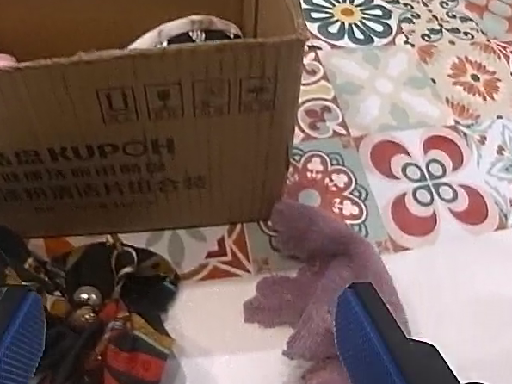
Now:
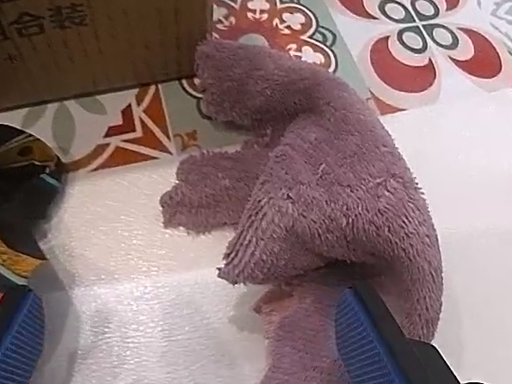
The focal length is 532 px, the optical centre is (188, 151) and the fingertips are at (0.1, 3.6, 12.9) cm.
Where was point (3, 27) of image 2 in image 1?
[150, 184]
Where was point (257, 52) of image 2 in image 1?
[315, 212]
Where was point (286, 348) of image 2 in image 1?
out of view
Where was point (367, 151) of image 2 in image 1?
[377, 286]
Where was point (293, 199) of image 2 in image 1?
[331, 312]
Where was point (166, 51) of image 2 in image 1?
[253, 204]
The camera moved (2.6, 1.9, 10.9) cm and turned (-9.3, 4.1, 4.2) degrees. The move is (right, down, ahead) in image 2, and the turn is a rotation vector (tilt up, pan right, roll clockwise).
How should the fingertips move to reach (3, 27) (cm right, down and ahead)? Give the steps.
In image 1: (150, 184)
Lens distortion: too large to triangulate
Depth: about 18.6 cm
Right of the camera: about -6.9 cm
Down from the camera: about -4.7 cm
Offset = (right, down, depth) - fingertips = (-6.9, -4.7, 18.6) - (0.1, 3.6, 12.9) = (-7.0, -8.3, 5.7) cm
Would closing now pinch that exact spot? no
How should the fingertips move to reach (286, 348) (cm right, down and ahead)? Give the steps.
In image 1: out of view, so can't triangulate
Depth: about 15.5 cm
Right of the camera: about 3.0 cm
Down from the camera: about 6.1 cm
Offset = (right, down, depth) - fingertips = (3.0, 6.1, 15.5) - (0.1, 3.6, 12.9) = (2.9, 2.5, 2.6) cm
Would closing now pinch that exact spot? no
